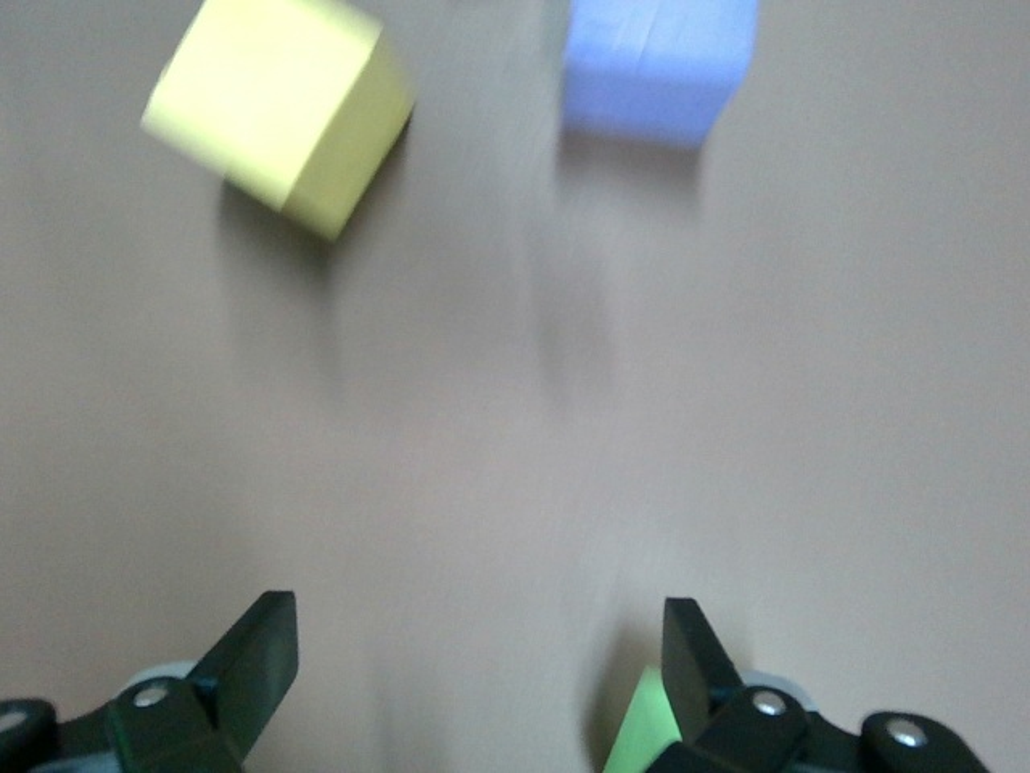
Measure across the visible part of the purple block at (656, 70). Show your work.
True size ~ 6.2 cm
Edges: (566, 65), (746, 75)
Size in the image = sqrt((746 - 566)**2 + (75 - 65)**2) = 180 px
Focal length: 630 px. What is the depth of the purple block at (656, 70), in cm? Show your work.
Depth = focal length * true size / size in the image = 630 * 6.2 / 180 = 21.7 cm
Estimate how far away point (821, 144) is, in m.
0.267
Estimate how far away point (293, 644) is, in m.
0.151
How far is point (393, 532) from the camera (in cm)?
27.8
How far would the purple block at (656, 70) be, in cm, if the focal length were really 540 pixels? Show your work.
Depth = focal length * true size / size in the image = 540 * 6.2 / 180 = 18.6 cm
